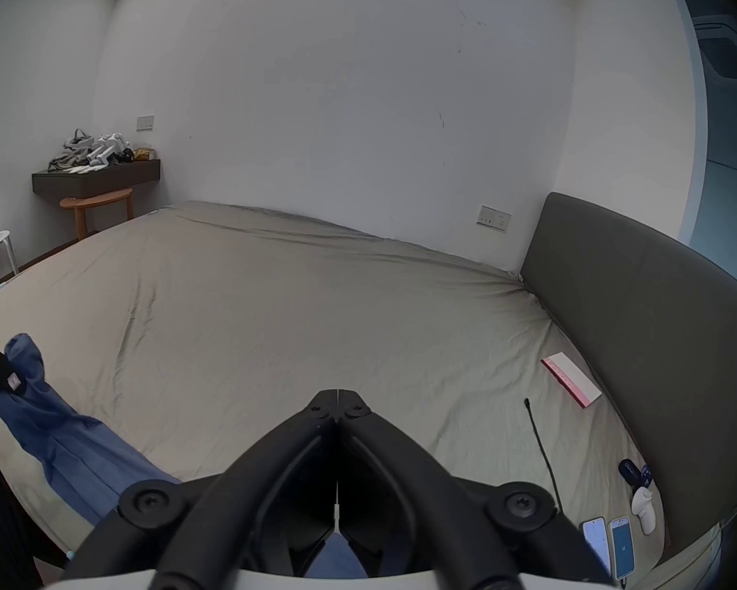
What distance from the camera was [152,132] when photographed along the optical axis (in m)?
1.114

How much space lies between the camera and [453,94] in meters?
1.007

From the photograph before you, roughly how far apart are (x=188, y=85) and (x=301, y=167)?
91.8 cm

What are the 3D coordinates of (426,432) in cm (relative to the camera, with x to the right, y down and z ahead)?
(11.0, 25.0, 44.9)

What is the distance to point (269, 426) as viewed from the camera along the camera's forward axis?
15.17 inches

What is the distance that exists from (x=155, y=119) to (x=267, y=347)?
67.59 inches

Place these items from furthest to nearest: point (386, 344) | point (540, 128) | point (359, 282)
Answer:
point (540, 128) → point (359, 282) → point (386, 344)

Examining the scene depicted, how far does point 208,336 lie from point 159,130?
62.21 inches

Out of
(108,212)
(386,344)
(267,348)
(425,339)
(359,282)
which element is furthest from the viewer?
(108,212)

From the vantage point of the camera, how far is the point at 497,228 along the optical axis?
130.3cm

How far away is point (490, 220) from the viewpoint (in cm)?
128.8

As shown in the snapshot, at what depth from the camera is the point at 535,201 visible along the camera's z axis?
1212mm

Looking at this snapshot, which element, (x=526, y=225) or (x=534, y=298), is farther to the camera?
(x=526, y=225)

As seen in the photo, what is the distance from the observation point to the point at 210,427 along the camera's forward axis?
1.132 ft

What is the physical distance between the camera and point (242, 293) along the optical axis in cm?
67.8

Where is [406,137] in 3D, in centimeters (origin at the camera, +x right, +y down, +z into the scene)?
(19.5, -74.3, 112.9)

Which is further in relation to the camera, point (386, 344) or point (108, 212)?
point (108, 212)

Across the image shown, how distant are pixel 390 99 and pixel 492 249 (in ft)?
3.036

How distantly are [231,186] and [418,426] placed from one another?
1.466m

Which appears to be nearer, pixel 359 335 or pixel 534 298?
pixel 359 335

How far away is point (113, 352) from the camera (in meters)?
0.371

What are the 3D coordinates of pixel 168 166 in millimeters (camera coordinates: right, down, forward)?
(-1232, -794, 1232)

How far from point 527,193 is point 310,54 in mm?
1305
